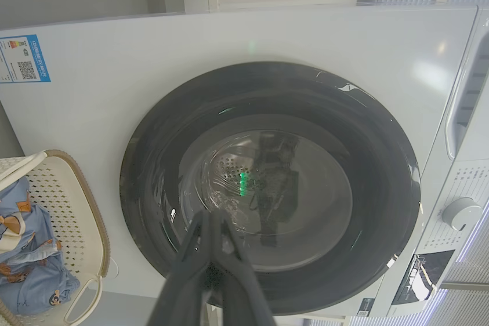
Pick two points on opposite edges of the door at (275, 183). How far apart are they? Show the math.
Real size ≈ 43.0 cm
Endpoints: (132, 136), (412, 229)
Apparent size = √((412 - 132)² + (229 - 136)²) = 295 px
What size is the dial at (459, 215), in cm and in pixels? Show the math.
Real size ≈ 5.1 cm
Endpoints: (451, 226), (473, 200)
Apparent size = √((473 - 451)² + (226 - 200)²) = 34 px
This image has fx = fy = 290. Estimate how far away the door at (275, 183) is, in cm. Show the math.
Depth = focal length × real size / apparent size = 290 × 43.0 / 295 = 42.3 cm
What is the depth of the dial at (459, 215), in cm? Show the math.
Depth = focal length × real size / apparent size = 290 × 5.1 / 34 = 43.5 cm
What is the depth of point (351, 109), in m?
0.35
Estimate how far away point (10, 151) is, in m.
0.50
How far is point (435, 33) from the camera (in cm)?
31.8
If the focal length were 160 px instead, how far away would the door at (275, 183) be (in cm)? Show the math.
Depth = focal length × real size / apparent size = 160 × 43.0 / 295 = 23.3 cm
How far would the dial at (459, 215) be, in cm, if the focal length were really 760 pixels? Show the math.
Depth = focal length × real size / apparent size = 760 × 5.1 / 34 = 114.0 cm
